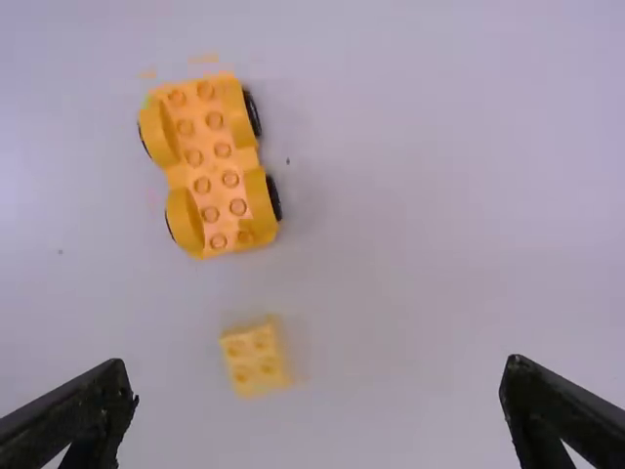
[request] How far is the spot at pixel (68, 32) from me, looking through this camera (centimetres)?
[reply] 21.6 cm
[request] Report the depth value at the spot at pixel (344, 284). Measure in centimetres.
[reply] 24.0 cm
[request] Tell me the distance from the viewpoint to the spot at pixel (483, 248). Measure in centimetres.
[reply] 23.9 cm
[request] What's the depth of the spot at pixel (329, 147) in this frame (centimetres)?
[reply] 22.9 cm
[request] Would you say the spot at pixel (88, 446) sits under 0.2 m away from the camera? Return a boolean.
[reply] true
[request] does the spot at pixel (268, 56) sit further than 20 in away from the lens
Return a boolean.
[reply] false
